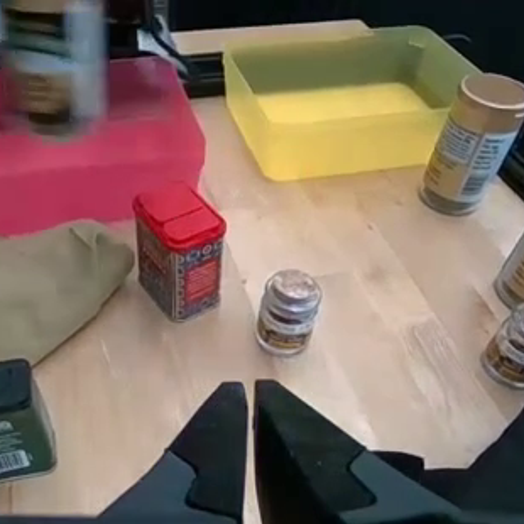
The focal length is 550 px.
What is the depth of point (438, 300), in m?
0.45
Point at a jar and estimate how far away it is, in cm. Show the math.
Pixel: (286, 310)
Opposite edges: (276, 353), (299, 271)
Span in pixels = √((299 − 276)² + (353 − 271)²) = 85 px
True span ≈ 6.2 cm
Distance from the camera = focal length × true span ÷ span in pixels = 550 × 6.2 ÷ 85 = 40.1 cm
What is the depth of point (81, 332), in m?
0.42
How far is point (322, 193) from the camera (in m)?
0.54
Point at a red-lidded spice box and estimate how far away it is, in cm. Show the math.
Pixel: (178, 220)
Opposite edges: (177, 184), (187, 319)
Span in pixels = √((187 − 177)² + (319 − 184)²) = 135 px
True span ≈ 10.1 cm
Distance from the camera = focal length × true span ÷ span in pixels = 550 × 10.1 ÷ 135 = 41.1 cm
